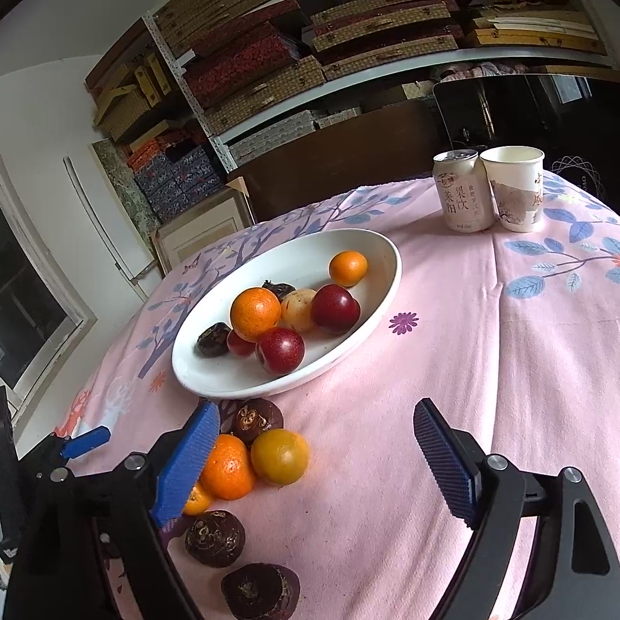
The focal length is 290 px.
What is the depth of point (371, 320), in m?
0.203
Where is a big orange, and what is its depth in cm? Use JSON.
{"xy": [256, 308], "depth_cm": 23.5}
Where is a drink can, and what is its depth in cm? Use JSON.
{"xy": [459, 175], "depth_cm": 25.4}
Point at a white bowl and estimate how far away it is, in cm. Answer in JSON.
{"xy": [298, 263], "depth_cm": 37.9}
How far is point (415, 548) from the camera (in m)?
0.110
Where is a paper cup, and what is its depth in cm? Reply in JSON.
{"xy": [515, 169], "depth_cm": 20.4}
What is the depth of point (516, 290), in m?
0.202
